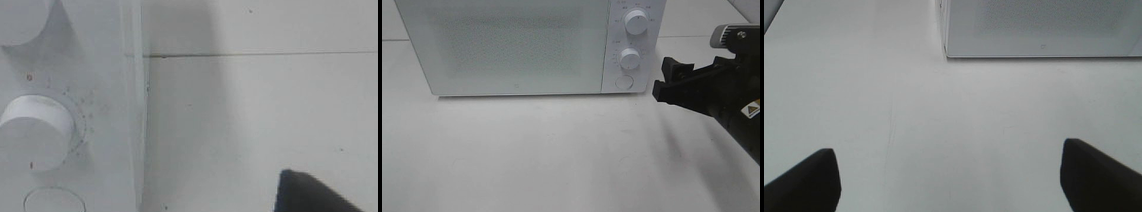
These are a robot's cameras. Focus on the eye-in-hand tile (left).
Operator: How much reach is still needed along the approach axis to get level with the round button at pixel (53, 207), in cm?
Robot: 15.2cm from the fingertips.
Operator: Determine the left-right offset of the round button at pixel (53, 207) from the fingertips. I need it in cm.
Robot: 4.0cm left, more or less.
